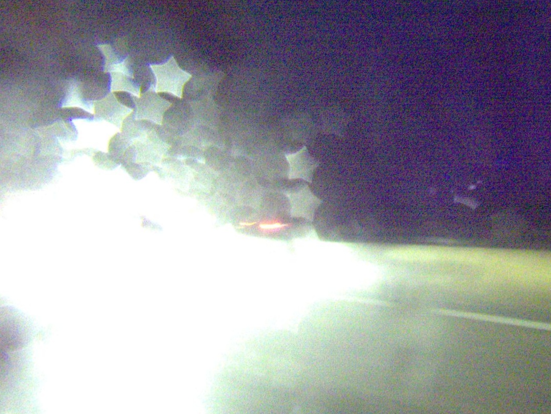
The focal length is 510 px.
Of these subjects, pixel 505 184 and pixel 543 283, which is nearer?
pixel 543 283

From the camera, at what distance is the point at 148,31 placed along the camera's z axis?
1428 mm

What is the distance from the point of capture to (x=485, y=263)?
23.6 ft

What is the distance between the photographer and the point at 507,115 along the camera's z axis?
5767 cm

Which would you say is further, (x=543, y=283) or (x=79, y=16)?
(x=543, y=283)

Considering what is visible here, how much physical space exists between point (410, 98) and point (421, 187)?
34.4 feet

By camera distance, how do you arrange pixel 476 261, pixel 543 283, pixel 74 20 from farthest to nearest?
pixel 476 261 → pixel 543 283 → pixel 74 20

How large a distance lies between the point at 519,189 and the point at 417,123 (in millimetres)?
13879

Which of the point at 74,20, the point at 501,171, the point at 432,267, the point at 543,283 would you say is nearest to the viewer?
the point at 74,20

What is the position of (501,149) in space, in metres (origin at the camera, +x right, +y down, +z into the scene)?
(26.49, -6.49, 57.71)

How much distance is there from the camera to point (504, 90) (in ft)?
190

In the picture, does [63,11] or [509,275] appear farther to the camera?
[509,275]

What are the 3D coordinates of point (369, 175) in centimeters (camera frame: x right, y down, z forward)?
(1222, -385, 6542)

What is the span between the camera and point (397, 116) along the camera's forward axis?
2332 inches

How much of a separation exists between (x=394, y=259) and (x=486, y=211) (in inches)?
2000

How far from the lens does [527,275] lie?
22.0 feet

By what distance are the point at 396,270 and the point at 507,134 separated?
2141 inches

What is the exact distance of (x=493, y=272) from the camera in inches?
278

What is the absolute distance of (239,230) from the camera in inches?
536

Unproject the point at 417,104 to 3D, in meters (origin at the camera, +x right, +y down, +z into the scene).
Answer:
(17.23, -11.97, 60.35)

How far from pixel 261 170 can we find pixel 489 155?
190 feet

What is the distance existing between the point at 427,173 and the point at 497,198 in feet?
29.3

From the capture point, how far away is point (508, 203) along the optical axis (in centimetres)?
5730
